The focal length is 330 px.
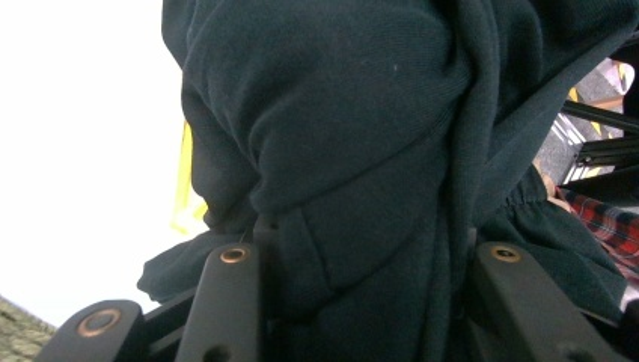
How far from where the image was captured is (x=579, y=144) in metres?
1.216

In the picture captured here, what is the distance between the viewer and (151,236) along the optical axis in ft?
0.661

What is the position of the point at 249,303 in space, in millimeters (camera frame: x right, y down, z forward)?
(-13, 23, 60)

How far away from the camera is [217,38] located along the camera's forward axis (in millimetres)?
75

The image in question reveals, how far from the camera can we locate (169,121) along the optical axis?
206 millimetres

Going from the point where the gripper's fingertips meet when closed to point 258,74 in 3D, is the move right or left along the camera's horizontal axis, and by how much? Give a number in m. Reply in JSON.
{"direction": "left", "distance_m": 0.023}

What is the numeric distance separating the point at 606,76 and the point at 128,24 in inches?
65.03

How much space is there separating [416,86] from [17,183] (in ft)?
0.719

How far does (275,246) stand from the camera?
79mm

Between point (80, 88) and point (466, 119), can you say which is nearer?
point (466, 119)

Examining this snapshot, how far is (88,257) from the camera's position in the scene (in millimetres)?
191

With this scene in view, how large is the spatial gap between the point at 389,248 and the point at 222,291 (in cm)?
3.5

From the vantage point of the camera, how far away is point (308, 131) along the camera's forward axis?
0.070 metres

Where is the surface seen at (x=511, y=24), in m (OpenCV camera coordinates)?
(0.045, -0.036, 0.076)

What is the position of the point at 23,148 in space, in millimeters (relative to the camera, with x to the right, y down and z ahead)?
(-165, -18, 181)

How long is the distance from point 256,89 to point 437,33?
0.041 m

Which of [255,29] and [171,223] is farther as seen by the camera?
[171,223]

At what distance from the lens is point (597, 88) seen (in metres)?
1.226

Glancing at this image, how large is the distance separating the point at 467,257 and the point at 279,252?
4.3 centimetres

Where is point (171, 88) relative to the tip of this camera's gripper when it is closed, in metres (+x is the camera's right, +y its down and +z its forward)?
(-0.104, -0.067, 0.093)

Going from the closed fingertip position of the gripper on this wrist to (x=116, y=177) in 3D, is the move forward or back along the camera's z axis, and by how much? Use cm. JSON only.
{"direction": "forward", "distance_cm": 8.2}

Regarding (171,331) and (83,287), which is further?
(83,287)

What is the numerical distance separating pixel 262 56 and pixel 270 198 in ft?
0.104

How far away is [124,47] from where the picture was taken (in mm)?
200

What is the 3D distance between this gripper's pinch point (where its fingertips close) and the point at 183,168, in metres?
0.129
